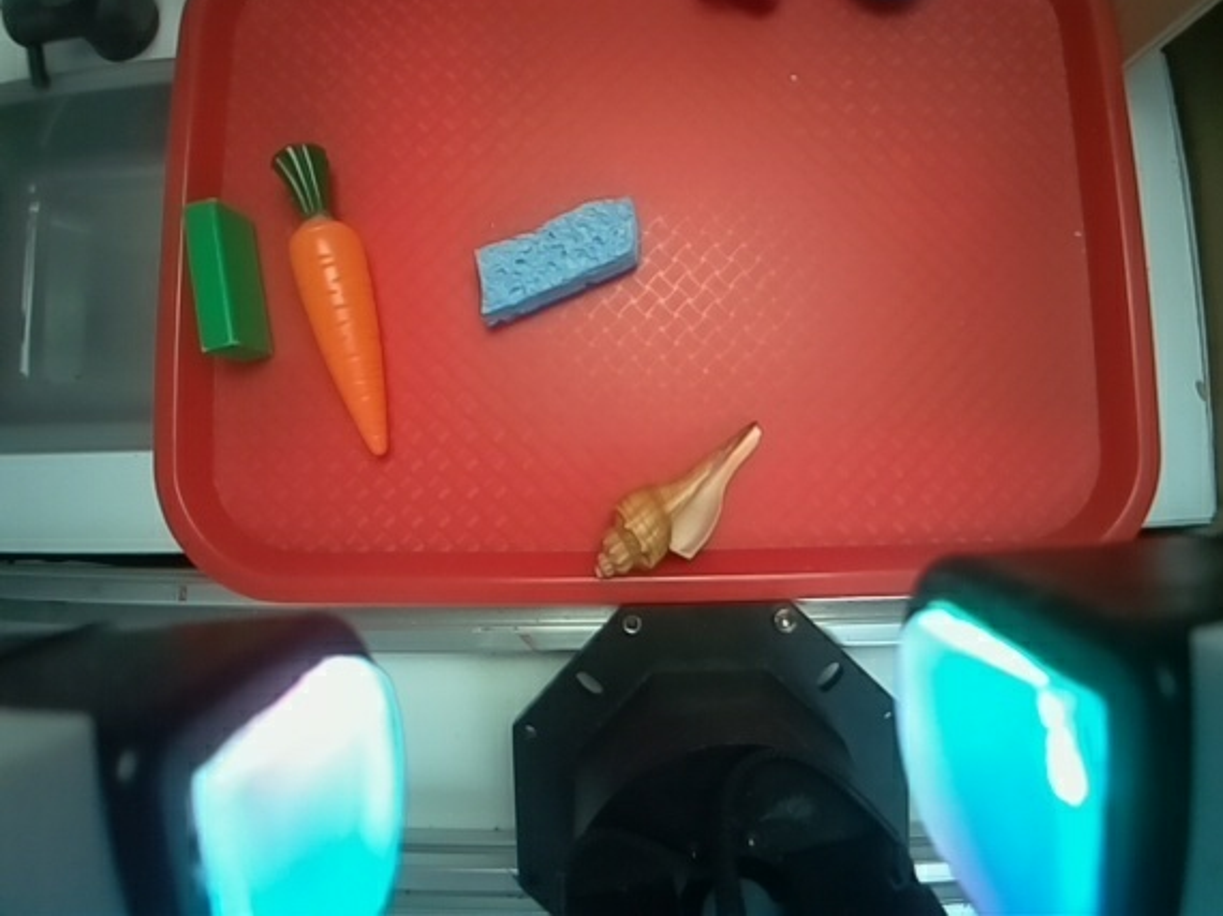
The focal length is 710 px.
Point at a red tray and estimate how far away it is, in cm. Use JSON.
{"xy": [925, 271], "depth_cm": 30.1}
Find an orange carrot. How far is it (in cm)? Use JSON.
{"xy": [344, 327], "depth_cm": 27.5}
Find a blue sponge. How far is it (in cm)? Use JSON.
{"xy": [554, 258], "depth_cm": 28.4}
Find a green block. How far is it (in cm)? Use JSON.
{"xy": [228, 279], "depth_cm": 27.5}
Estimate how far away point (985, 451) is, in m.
0.296
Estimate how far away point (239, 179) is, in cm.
29.8
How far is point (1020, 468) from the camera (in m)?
0.296
